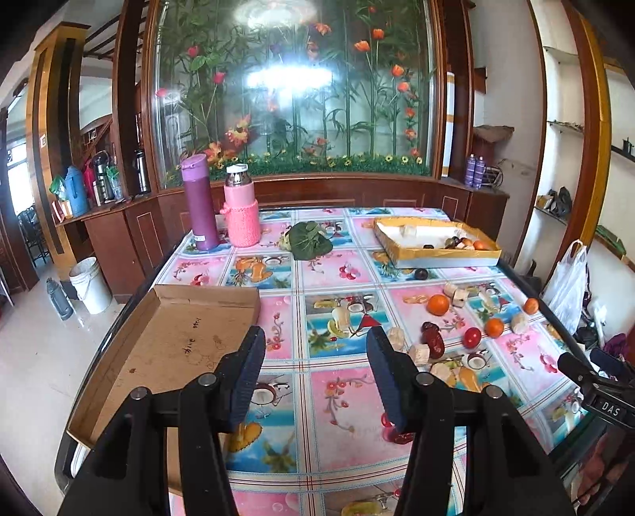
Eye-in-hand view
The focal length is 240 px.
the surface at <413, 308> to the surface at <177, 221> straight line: 146.6 centimetres
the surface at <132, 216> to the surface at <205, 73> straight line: 95.8 centimetres
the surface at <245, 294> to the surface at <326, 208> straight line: 43.0 centimetres
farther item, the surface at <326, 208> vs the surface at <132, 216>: the surface at <132, 216>
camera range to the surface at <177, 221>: 134.8 centimetres
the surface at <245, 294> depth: 36.5 centimetres
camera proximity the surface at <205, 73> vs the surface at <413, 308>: the surface at <413, 308>
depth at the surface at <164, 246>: 140.3 centimetres
